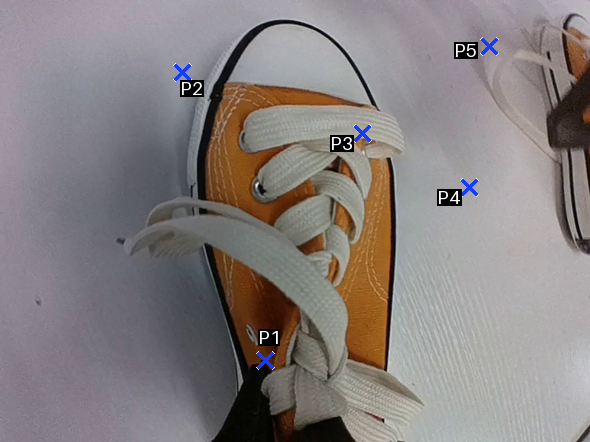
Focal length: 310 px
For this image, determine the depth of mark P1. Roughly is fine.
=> 89 millimetres.
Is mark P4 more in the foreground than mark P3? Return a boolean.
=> False
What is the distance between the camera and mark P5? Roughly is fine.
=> 190 millimetres.
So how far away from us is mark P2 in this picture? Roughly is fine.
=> 156 millimetres.
